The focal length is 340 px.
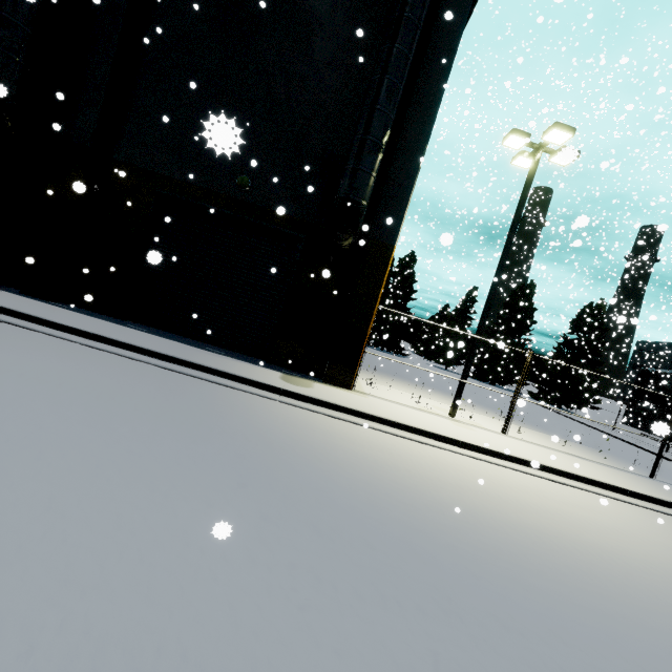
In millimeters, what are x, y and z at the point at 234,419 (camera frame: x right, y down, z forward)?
(-1941, 1599, 6438)

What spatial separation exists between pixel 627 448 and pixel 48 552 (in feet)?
85.9

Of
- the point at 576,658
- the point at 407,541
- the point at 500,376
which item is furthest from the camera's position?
the point at 500,376

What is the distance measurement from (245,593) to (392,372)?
1969 centimetres

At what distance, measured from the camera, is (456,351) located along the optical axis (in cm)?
4288

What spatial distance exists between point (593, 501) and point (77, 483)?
10.5 meters

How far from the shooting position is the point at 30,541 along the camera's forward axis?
8.83 ft

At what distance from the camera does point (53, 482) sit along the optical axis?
339 centimetres

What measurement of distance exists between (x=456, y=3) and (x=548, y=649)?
15.3m

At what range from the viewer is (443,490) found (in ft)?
20.0

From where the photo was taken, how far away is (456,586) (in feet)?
12.0

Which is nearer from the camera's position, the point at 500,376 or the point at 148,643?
the point at 148,643

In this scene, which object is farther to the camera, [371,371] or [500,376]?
[500,376]

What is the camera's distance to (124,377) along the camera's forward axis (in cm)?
686

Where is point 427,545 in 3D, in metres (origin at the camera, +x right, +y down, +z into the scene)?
(1.17, 2.66, 4.27)

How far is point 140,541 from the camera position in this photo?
3008 millimetres

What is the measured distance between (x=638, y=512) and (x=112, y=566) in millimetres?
11261

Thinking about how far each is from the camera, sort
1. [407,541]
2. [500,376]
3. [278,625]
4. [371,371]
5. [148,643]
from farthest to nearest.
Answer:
[500,376] → [371,371] → [407,541] → [278,625] → [148,643]

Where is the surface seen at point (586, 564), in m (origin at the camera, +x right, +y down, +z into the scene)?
(3.76, 3.43, 5.04)

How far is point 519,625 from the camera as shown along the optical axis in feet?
11.1

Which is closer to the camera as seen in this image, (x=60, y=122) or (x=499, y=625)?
(x=499, y=625)

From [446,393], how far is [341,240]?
43.8ft

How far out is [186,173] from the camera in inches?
433
